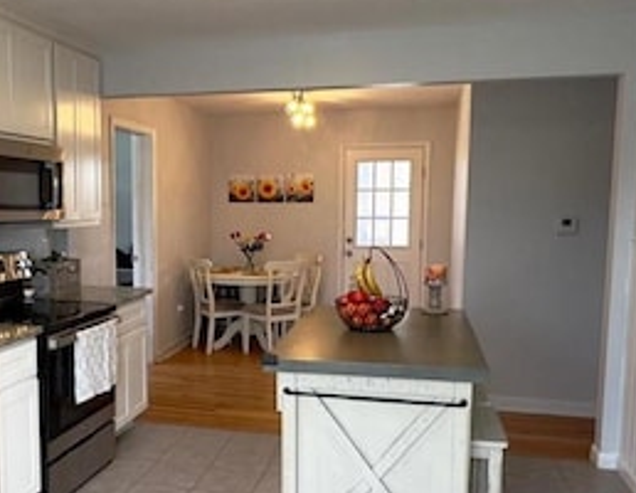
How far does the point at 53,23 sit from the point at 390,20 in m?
1.82

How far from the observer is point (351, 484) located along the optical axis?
2.55 metres

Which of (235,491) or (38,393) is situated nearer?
(38,393)

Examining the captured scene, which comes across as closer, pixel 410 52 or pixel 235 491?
pixel 235 491

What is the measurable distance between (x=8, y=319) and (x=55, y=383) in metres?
0.42

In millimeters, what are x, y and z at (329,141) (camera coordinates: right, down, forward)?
(49, -1097, 7433)

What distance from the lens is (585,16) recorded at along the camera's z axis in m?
3.97

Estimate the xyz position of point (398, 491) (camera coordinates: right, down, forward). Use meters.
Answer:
(0.25, 0.85, 2.53)

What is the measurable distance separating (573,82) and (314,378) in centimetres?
346

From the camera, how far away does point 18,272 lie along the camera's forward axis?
3.48 metres

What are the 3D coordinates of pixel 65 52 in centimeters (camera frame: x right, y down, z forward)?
(-146, -112, 376)

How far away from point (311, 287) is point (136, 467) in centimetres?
374

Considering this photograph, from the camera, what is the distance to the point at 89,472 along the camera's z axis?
3309mm

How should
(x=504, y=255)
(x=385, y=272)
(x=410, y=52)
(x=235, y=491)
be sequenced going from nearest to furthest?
(x=235, y=491) → (x=410, y=52) → (x=504, y=255) → (x=385, y=272)

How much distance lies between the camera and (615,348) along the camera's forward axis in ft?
13.4

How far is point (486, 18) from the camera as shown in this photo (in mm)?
3925

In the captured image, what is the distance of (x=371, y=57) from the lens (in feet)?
13.4

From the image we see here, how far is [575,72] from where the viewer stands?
4.05 metres

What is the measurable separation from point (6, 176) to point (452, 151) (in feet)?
16.6

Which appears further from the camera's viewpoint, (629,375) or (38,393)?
(629,375)

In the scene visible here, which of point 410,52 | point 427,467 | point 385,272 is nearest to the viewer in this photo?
point 427,467

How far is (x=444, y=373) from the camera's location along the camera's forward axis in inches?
93.2

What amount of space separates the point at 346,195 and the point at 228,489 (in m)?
4.47
